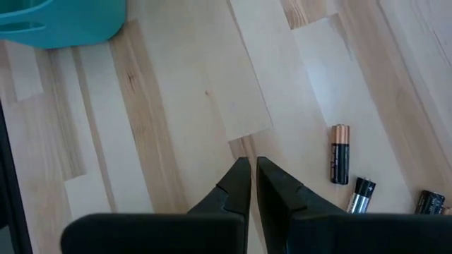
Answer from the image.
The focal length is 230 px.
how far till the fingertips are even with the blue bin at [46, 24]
around 4.1 inches
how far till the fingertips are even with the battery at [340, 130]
around 3.3 inches
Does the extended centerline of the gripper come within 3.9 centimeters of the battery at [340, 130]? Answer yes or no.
no
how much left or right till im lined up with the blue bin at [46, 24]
left 6.3 inches
